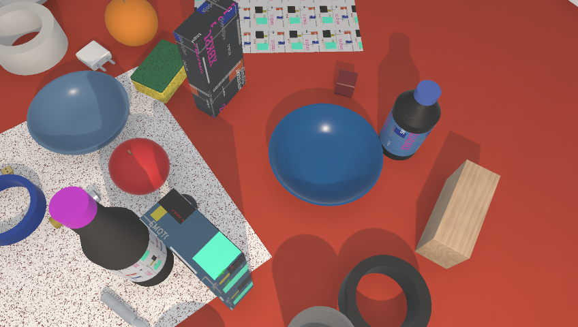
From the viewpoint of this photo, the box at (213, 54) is 511 mm away.
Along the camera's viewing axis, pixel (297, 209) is 558 mm out.
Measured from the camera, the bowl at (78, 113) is 605 mm away.
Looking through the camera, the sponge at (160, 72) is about 607 mm away.
